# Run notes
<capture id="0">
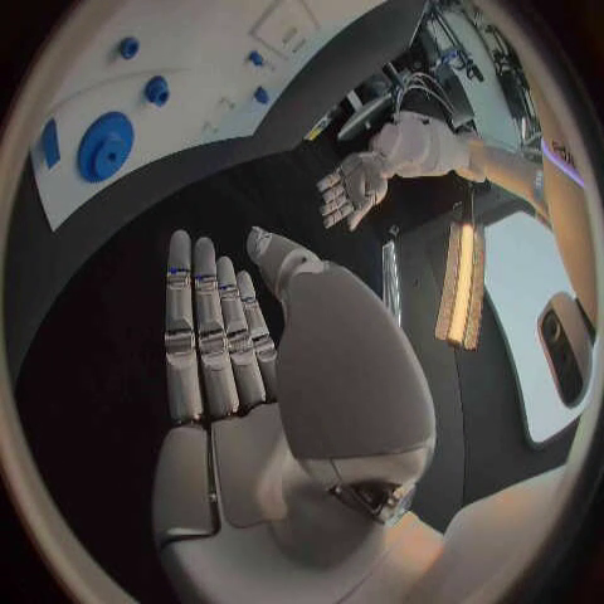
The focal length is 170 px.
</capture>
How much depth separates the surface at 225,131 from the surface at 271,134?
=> 0.153 meters behind.
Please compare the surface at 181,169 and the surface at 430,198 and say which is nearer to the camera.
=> Should be the surface at 181,169.
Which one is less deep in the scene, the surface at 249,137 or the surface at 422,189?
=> The closer one is the surface at 249,137.
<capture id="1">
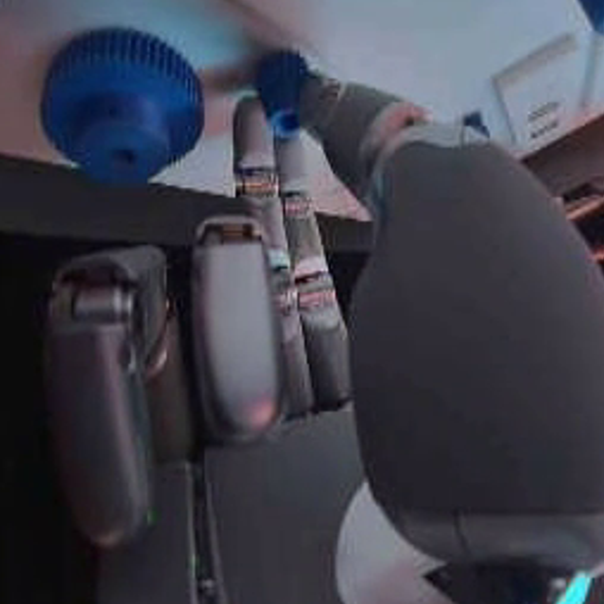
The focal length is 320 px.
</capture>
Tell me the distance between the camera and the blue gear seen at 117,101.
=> Roughly 0.089 meters.
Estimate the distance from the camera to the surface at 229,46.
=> Looks like 0.095 meters.
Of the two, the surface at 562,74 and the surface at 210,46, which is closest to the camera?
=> It looks like the surface at 210,46 is nearer.
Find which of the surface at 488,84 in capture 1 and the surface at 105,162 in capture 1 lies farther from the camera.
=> I'd go with the surface at 488,84 in capture 1.
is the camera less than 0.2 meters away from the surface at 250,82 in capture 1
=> Yes
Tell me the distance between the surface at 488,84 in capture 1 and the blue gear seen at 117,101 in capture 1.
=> It comes to 0.176 meters.
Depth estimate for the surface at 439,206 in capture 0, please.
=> 2.180 meters.
